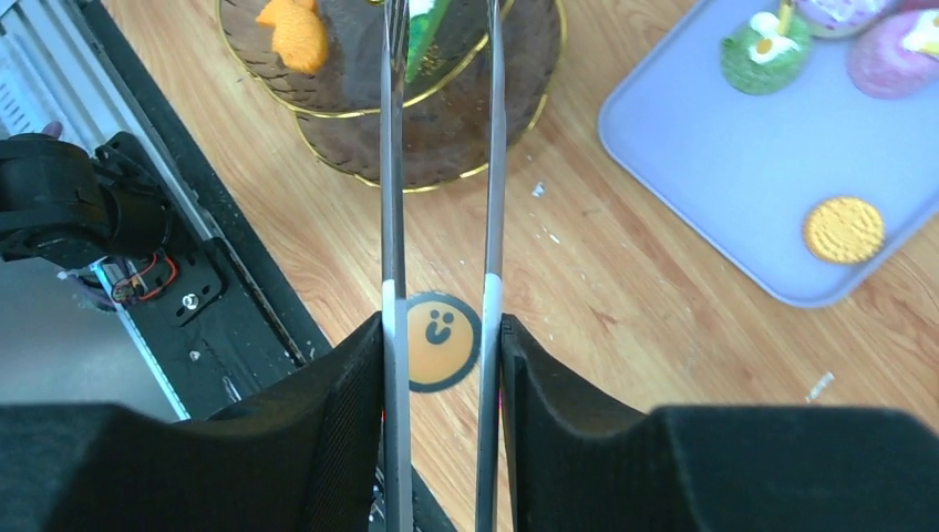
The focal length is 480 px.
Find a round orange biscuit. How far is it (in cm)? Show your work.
Position in the image: (846, 227)
Edges: (844, 196), (844, 263)
Span in the image = 263 − 196 = 67 px
Actual span ≈ 4.7 cm
Depth = focal length × actual span ÷ span in the image = 480 × 4.7 ÷ 67 = 33.7 cm
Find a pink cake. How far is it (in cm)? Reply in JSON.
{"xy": [891, 71], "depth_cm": 31.9}
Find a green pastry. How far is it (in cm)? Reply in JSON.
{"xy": [764, 55], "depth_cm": 32.7}
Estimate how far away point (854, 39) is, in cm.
34.5
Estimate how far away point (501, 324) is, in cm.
13.2
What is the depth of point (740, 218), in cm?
35.7
